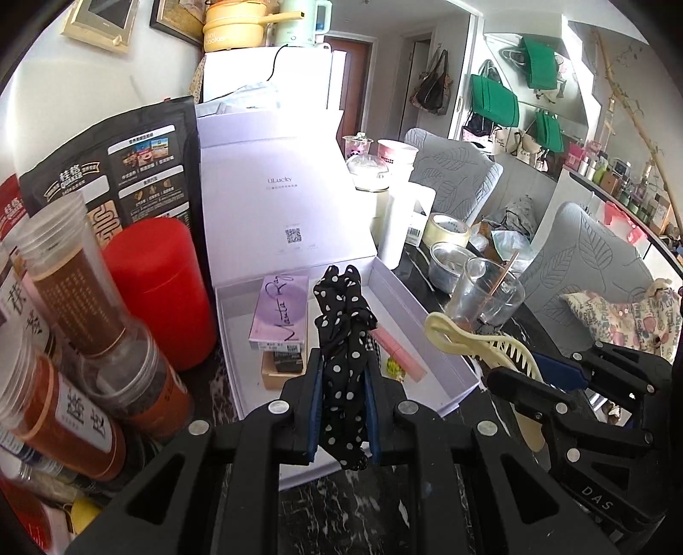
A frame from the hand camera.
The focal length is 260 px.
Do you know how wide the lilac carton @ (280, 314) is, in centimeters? 5.0 centimeters
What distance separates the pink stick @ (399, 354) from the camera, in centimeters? 26.5 centimeters
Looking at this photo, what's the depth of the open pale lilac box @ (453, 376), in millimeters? 262 millimeters
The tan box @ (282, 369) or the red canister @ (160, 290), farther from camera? The tan box
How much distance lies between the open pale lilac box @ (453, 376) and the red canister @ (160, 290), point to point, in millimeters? 303 millimeters
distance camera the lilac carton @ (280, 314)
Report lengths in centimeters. 24.1 centimeters
